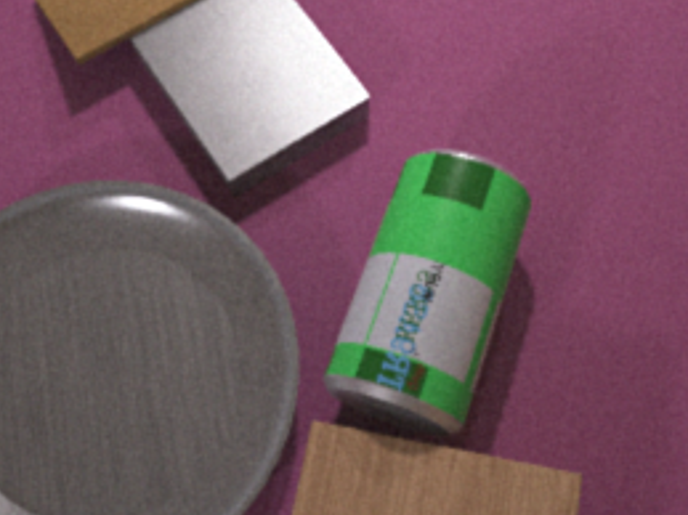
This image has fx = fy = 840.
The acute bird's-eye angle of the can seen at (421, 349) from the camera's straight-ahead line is 24°.
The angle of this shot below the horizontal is 71°.
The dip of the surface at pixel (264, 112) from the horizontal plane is 0°.
